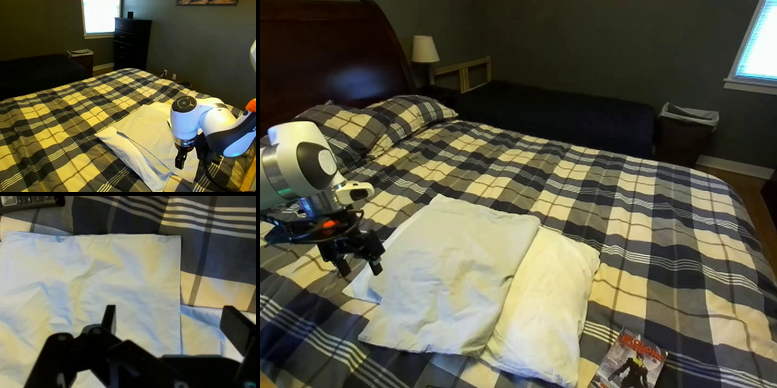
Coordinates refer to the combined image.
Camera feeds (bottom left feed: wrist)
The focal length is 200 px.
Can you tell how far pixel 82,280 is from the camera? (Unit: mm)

About 314 millimetres

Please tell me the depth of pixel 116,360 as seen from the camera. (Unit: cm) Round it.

About 9 centimetres

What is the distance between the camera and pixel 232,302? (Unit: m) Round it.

About 0.27 metres

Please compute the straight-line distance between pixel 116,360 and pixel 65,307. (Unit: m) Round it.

About 0.24 metres

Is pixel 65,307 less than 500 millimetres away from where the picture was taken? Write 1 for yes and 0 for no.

1

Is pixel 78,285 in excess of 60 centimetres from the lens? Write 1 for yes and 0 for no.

0

